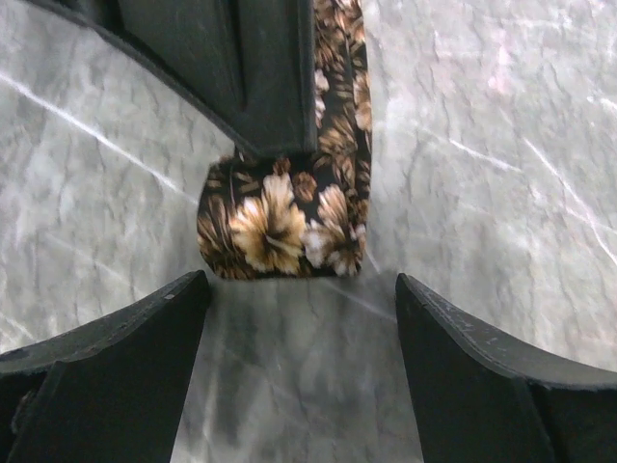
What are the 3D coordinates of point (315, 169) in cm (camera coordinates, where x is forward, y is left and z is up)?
(12.1, -0.2, 1.8)

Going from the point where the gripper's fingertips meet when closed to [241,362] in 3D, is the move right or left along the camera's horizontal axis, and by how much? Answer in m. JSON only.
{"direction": "left", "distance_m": 0.021}

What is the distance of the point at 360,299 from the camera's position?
153mm

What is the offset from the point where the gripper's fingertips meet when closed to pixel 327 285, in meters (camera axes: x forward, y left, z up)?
(0.005, -0.010, -0.002)

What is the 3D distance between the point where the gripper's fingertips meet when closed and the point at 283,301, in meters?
0.010

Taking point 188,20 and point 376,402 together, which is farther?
point 376,402

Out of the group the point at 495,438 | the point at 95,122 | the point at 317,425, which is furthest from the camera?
the point at 95,122

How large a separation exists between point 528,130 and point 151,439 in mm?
173

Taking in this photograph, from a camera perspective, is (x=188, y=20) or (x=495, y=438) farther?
(x=188, y=20)

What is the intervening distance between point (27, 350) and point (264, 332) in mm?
81

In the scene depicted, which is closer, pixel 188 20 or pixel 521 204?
pixel 188 20

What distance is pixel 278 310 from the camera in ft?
0.500

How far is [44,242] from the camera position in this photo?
161 mm

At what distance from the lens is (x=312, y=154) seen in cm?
12.7

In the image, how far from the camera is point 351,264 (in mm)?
128

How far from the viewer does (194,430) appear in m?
0.142

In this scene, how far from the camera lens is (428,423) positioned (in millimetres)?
105

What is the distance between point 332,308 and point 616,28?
179 mm

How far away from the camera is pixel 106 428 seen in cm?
8.1

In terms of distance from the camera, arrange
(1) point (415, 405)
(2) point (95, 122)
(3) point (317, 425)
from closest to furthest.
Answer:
1. (1) point (415, 405)
2. (3) point (317, 425)
3. (2) point (95, 122)

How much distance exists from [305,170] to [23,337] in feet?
0.397

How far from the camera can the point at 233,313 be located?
6.00 inches

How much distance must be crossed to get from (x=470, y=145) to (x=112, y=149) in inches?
5.78

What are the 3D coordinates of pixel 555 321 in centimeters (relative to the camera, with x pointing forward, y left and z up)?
(14.9, -9.1, -3.3)

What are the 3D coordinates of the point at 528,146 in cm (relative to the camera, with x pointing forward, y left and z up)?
(16.8, -9.0, 3.5)

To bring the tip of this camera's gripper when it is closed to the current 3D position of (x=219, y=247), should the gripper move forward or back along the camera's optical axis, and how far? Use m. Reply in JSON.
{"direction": "back", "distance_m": 0.026}

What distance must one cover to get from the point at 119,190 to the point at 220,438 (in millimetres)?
101
